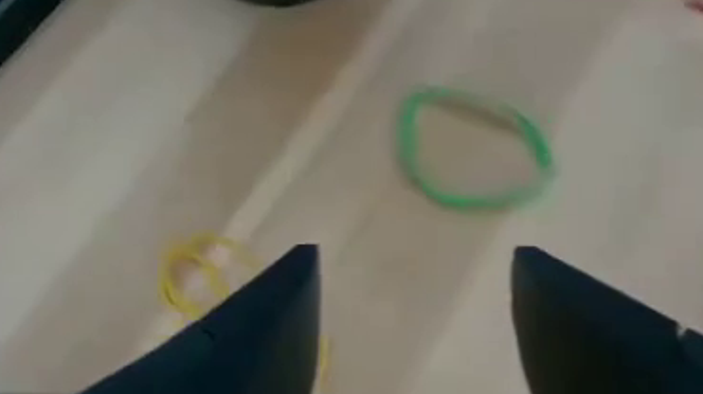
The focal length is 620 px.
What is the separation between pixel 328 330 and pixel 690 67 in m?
0.19

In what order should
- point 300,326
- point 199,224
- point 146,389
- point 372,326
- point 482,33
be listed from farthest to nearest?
point 482,33
point 199,224
point 372,326
point 300,326
point 146,389

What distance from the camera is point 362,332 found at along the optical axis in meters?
0.23

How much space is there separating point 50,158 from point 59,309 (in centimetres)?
7.0

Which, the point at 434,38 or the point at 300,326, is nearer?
the point at 300,326

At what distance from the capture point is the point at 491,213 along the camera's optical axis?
24.7cm

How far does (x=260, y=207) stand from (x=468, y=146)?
0.09 m

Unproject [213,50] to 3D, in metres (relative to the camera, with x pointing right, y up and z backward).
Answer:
(-0.066, 0.070, -0.287)

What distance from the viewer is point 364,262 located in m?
0.24

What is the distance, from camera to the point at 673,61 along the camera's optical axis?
26.5 cm

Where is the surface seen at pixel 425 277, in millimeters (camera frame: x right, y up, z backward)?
(28, -31, -240)

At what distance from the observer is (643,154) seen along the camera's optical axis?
251 millimetres

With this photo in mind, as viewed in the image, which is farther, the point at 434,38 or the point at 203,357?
the point at 434,38

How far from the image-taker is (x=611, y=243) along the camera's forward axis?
0.784 ft

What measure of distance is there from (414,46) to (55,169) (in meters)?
0.17

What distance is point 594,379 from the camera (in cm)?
7.7

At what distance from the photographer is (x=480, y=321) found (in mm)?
233

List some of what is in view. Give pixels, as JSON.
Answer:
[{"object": "small yellow band", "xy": [196, 275]}]
